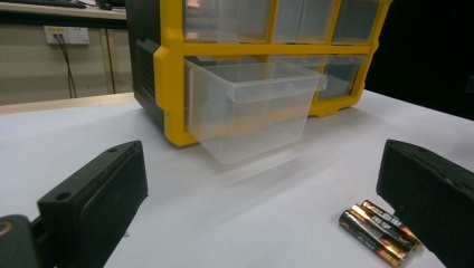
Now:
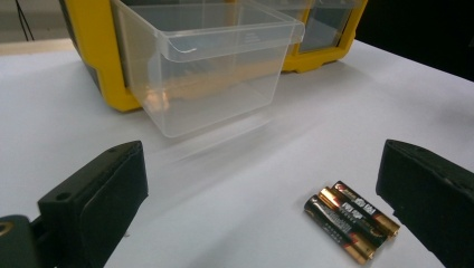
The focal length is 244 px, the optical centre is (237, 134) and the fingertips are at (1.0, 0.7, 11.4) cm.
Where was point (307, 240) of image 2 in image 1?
[344, 246]
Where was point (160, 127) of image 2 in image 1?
[216, 156]
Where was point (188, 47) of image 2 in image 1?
[248, 93]
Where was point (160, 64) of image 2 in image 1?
[224, 105]
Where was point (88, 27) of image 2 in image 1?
[167, 81]
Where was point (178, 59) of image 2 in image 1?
[242, 101]
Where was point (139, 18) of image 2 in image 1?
[210, 74]
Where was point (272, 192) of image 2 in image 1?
[309, 209]
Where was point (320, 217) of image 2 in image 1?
[354, 227]
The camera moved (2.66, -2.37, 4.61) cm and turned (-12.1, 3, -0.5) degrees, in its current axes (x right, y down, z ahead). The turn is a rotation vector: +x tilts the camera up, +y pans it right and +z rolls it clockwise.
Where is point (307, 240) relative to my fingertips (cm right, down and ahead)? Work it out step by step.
In image 1: (344, 246)
Lens distortion: small
With the camera's turn undone = (344, 246) rotated by (12.1, -3, 0.5) degrees = (322, 188)
Shift in y = 188 − 240 = -52 px
Pixels from centre = 188 − 134 = 54 px
Depth = (focal length × move down − pixels from centre × move ahead) / shift = (244 × (-2.37) − 54 × 4.61) / (-52) = (-578.28 − 248.94) / (-52) = -827.22 / (-52) = 15.9 cm
Right of the camera = (x − centre x) × depth / focal length = (307 − 237) × 15.9 / 244 = 4.6 cm
Down from the camera = (y − centre y) × depth / focal length = (240 − 134) × 15.9 / 244 = 6.9 cm
Offset = (right, down, depth) − fingertips = (4.6, 6.9, 15.9) − (1.0, 0.7, 11.4) = (3.6, 6.2, 4.5) cm
Would closing now pinch that exact spot? no
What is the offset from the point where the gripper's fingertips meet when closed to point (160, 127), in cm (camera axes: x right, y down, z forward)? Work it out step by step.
In image 1: (216, 156)
Lens distortion: small
With the camera's turn undone = (216, 156) rotated by (12.1, -3, 0.5) degrees = (203, 104)
Shift in x = 203 − 160 = 43 px
Pixels from centre = 203 − 237 = -34 px
Depth = (focal length × move right − pixels from centre × move ahead) / shift = (244 × 2.66 − (-34) × 4.61) / 43 = (649.04 − (-156.74)) / 43 = 805.78 / 43 = 18.7 cm
Right of the camera = (x − centre x) × depth / focal length = (160 − 237) × 18.7 / 244 = -5.9 cm
Down from the camera = (y − centre y) × depth / focal length = (127 − 134) × 18.7 / 244 = -0.5 cm
Offset = (right, down, depth) − fingertips = (-5.9, -0.5, 18.7) − (1.0, 0.7, 11.4) = (-6.9, -1.2, 7.3) cm
Would closing now pinch that exact spot? no
